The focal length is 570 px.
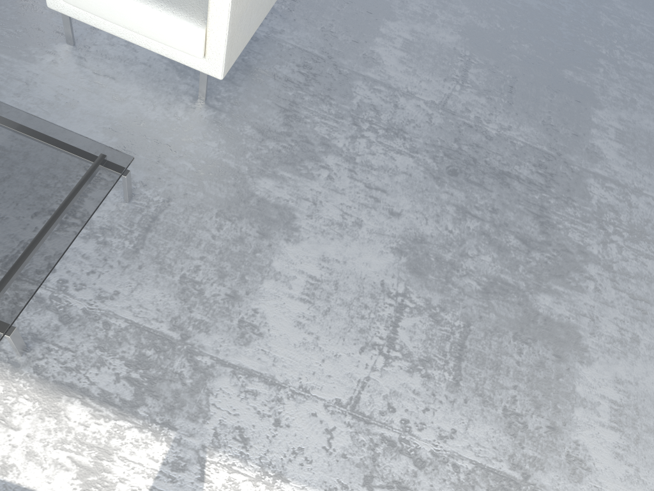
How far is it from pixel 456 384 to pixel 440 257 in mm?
516

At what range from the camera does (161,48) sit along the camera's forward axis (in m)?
2.21

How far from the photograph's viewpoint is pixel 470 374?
2000 mm

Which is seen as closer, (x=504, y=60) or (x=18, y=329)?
(x=18, y=329)

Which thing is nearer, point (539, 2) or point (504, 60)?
point (504, 60)

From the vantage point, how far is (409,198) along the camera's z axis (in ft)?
7.77

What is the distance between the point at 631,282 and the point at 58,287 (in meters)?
2.24

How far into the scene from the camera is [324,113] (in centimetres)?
251

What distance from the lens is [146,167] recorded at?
2139 millimetres

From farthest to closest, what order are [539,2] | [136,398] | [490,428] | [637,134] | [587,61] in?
[539,2] → [587,61] → [637,134] → [490,428] → [136,398]

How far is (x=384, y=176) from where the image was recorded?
94.4 inches

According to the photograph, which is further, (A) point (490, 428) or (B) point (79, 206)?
(A) point (490, 428)

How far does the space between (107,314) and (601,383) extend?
1.77 meters

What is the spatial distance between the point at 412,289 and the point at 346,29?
1467 millimetres

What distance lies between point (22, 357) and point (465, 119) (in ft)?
6.87

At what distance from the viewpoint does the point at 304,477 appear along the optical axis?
1.69 metres

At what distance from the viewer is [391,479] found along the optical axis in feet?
5.73

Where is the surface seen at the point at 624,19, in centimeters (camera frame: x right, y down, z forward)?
(189, -143, 359)

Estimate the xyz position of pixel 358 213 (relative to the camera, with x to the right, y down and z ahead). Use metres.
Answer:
(0.13, -0.13, 2.26)

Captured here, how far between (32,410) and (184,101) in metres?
1.32

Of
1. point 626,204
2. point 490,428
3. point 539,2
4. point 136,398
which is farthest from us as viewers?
point 539,2

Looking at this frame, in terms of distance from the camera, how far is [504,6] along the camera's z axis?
3.33 metres

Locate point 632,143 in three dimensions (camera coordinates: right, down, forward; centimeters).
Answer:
(158, -53, 293)
